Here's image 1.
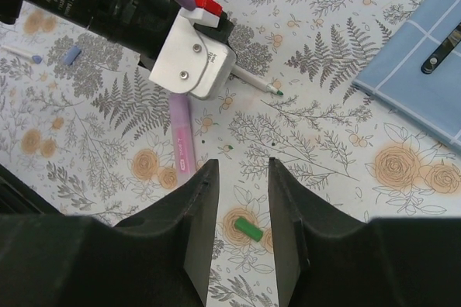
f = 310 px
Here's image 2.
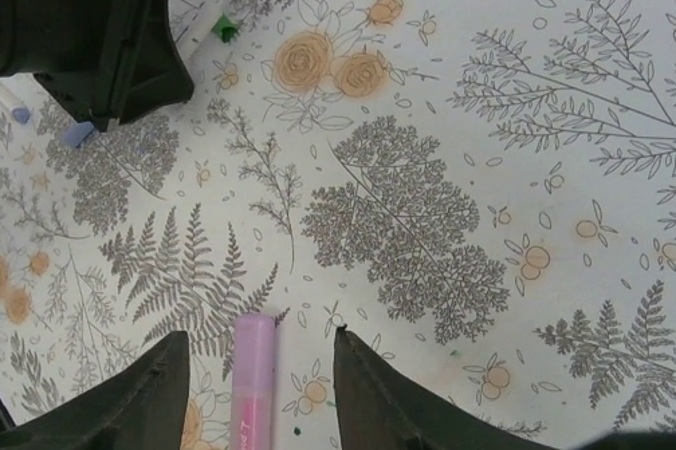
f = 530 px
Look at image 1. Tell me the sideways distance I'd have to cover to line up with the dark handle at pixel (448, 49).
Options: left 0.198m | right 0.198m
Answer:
right 0.198m
